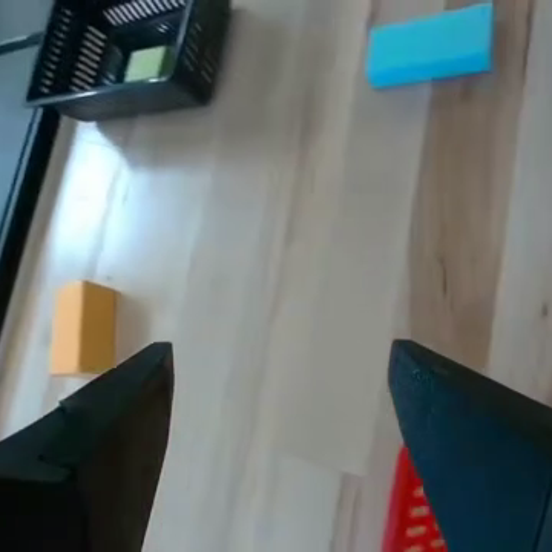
In pixel coordinates, is x of the small teal block near (434, 46) minus x of the orange block near (83, 324) positive or negative?

positive

Someone directly in front of the camera, looking back at it, wants to face the orange block near (83, 324). Should they turn right or left?

right

